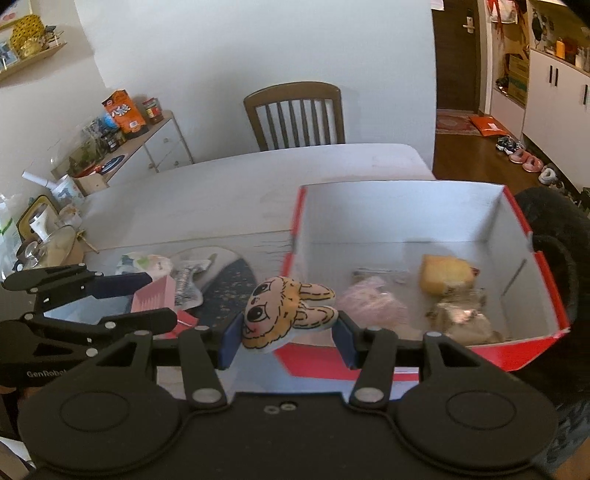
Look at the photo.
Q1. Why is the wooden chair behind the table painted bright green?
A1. The chair isn't green; it is brown.

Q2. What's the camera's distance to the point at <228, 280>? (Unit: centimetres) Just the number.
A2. 41.1

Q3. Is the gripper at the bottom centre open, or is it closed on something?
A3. It is closed around a small tan toy with a cartoon face.

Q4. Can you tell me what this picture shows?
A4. Black robotic grippers work over a white table in a home, one holding a small tan toy with a cartoon face beside an open red-and-white box with a few packets in it.

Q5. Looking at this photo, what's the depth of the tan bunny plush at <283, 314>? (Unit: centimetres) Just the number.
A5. 12.7

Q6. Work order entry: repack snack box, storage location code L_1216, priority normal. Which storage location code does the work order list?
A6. The work order lists storage location code L_1216.

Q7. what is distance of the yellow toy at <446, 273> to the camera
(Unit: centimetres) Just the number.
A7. 28.3

